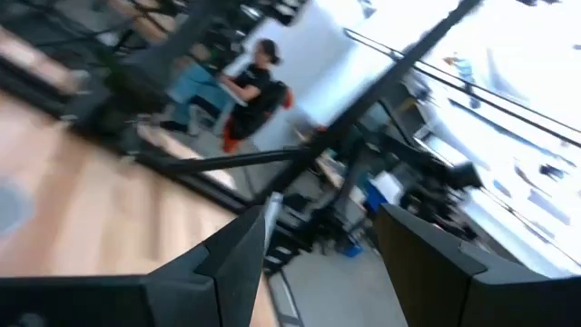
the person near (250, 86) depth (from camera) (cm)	240
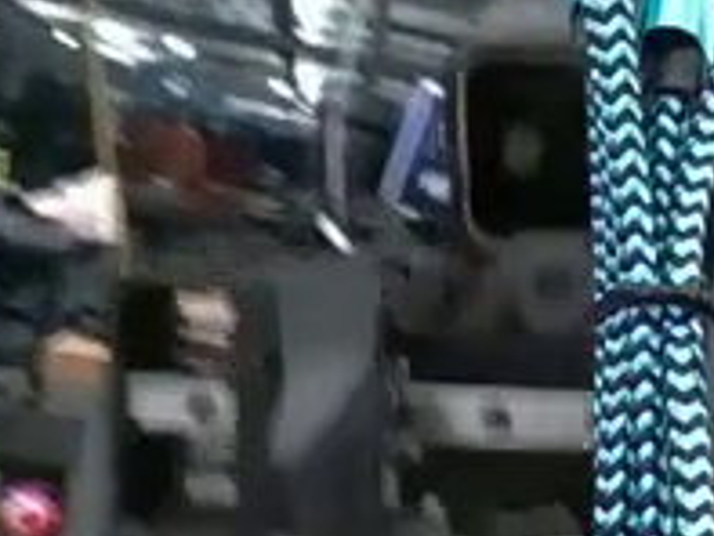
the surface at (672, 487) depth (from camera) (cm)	9
